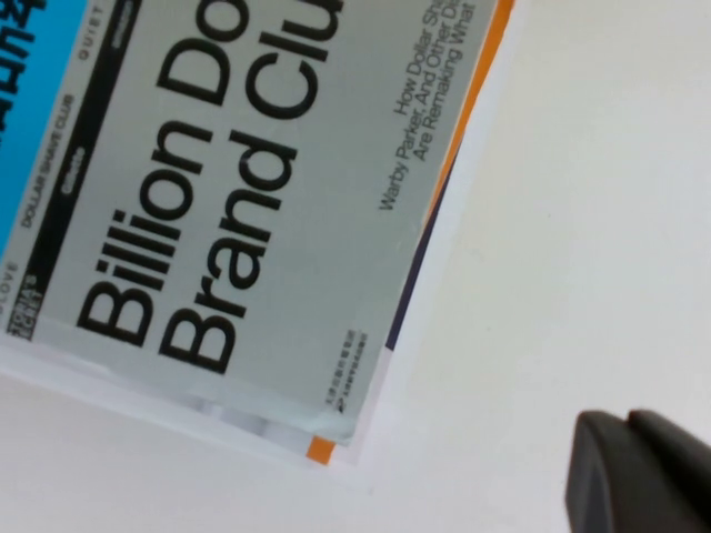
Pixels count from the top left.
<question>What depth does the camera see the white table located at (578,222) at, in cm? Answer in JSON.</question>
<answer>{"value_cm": 28.8}</answer>
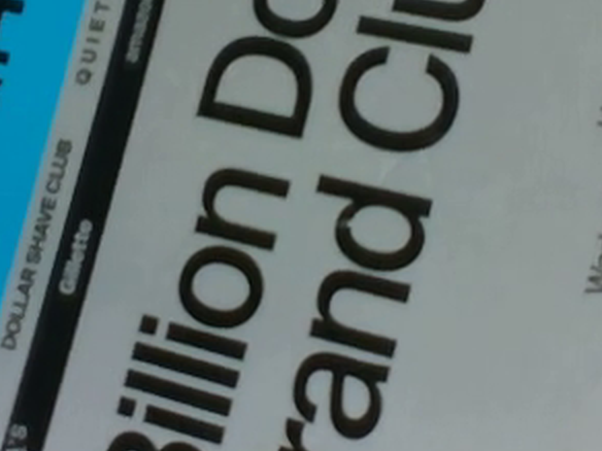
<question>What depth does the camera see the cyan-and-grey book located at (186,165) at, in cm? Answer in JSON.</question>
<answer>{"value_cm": 24.9}</answer>
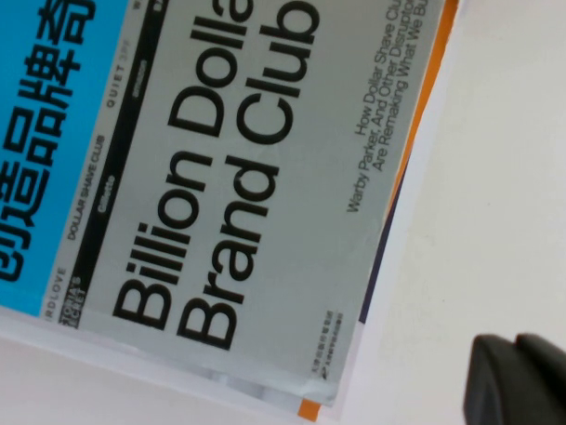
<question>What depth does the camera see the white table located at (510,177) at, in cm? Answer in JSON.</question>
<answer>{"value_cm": 29.0}</answer>
